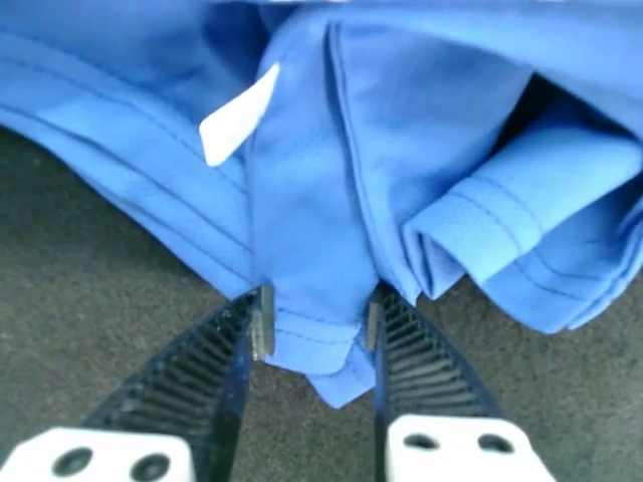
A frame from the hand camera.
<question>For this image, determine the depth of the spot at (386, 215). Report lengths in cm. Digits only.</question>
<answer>13.0</answer>
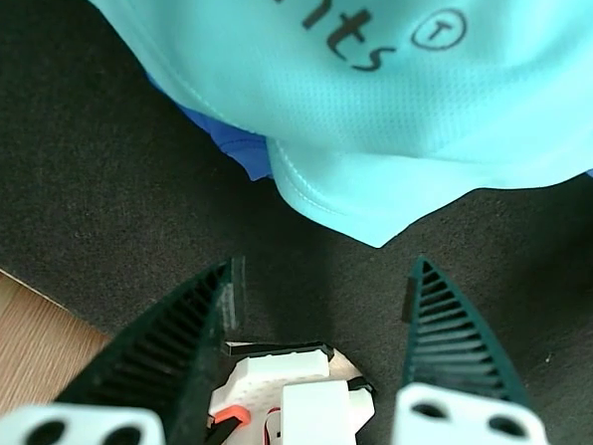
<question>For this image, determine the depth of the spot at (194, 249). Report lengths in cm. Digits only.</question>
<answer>25.4</answer>
